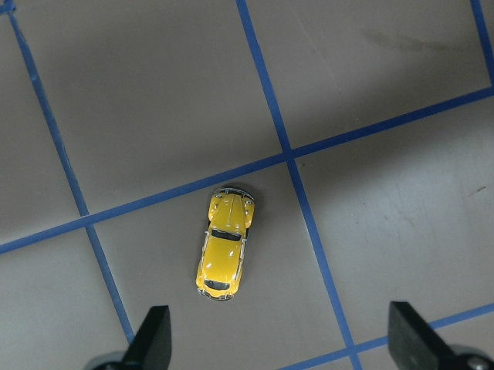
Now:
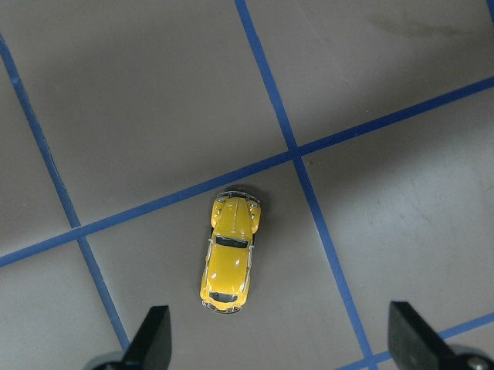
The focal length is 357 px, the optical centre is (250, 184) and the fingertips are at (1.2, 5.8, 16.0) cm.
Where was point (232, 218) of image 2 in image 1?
[228, 213]
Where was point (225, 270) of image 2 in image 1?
[219, 260]
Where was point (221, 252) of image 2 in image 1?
[217, 244]
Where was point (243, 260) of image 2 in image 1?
[236, 252]
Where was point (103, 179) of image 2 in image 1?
[110, 173]
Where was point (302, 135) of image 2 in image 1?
[296, 138]
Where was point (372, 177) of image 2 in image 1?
[359, 181]
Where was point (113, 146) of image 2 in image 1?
[121, 143]
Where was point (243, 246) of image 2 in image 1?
[236, 239]
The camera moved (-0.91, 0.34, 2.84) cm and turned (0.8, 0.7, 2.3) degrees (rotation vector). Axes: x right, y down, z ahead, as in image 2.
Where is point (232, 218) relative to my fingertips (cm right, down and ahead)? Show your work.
Same point in image 1: (228, 213)
Lens distortion: small
Corrected for the turn = (228, 213) rotated by (-0.8, -0.7, -2.3) degrees = (225, 219)
Shift in x = 225 − 232 = -7 px, too small to triangulate
Estimated depth ≈ 33.2 cm
Right of the camera = (x − centre x) × depth ÷ focal length = (232 − 250) × 33.2 ÷ 357 = -1.7 cm
Down from the camera = (y − centre y) × depth ÷ focal length = (218 − 184) × 33.2 ÷ 357 = 3.2 cm
From the fingertips = (right, down, depth) − fingertips = (-1.7, 3.2, 33.2) − (1.2, 5.8, 16.0) = (-2.9, -2.6, 17.2) cm
Between the fingers? no
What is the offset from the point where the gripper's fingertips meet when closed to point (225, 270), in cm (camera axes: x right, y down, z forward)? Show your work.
Same point in image 1: (219, 260)
Lens distortion: small
Corrected for the turn = (219, 260) rotated by (-0.8, -0.7, -2.3) degrees = (218, 267)
Shift in x = 218 − 225 = -7 px, too small to triangulate
Estimated depth ≈ 32.8 cm
Right of the camera = (x − centre x) × depth ÷ focal length = (225 − 250) × 32.8 ÷ 357 = -2.3 cm
Down from the camera = (y − centre y) × depth ÷ focal length = (270 − 184) × 32.8 ÷ 357 = 7.9 cm
From the fingertips = (right, down, depth) − fingertips = (-2.3, 7.9, 32.8) − (1.2, 5.8, 16.0) = (-3.5, 2.1, 16.8) cm
Between the fingers? no
